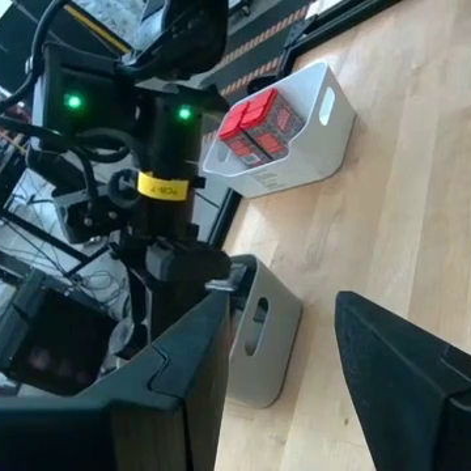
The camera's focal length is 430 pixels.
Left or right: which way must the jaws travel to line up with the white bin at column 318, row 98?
Right
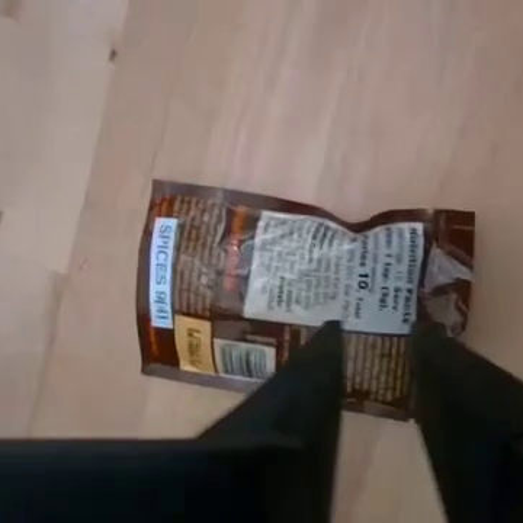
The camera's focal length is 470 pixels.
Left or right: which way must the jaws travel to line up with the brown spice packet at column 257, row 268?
Left
